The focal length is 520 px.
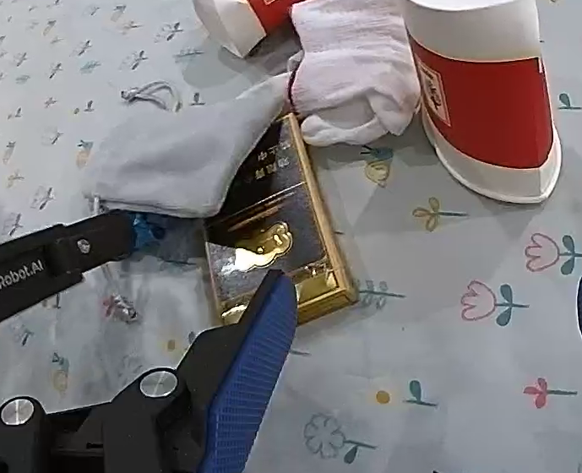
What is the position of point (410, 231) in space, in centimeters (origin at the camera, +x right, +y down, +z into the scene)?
(4.6, -0.2, 20.1)

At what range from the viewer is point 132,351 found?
0.234m

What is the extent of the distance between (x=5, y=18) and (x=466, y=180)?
53.8cm

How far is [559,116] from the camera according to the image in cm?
19.1

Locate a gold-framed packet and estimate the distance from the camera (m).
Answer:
[274,231], 0.212 m

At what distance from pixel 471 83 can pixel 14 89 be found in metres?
0.397

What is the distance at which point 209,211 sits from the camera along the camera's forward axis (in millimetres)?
209

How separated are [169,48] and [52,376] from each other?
0.209 metres

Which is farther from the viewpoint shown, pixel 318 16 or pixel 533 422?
pixel 318 16

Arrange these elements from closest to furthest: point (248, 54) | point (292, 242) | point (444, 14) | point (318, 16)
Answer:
point (444, 14) → point (292, 242) → point (318, 16) → point (248, 54)

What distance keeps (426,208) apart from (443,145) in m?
0.026

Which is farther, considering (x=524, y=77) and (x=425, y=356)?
(x=425, y=356)

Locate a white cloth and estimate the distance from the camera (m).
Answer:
[349,62], 0.224 m

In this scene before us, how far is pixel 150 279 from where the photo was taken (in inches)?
9.68

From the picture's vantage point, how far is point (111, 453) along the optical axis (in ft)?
0.234

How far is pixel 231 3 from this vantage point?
0.805 ft

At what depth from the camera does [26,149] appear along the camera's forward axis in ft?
1.131

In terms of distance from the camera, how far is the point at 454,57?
0.457ft

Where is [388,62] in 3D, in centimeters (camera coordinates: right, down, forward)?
(4.1, -7.6, 21.7)
